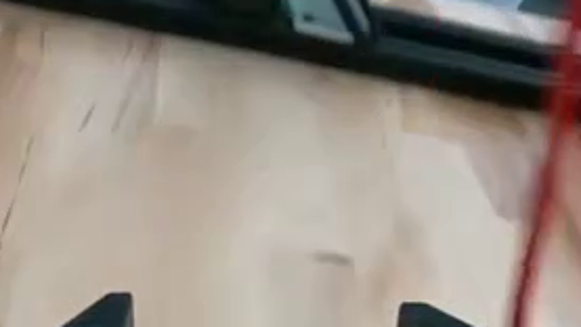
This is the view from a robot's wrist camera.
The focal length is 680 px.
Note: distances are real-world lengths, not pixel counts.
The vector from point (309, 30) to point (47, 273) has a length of 242 mm.
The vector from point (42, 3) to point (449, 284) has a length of 270 mm.
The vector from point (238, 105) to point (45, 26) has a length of 119 mm.
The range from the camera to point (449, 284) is 301 mm.
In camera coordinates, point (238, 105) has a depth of 366 mm.
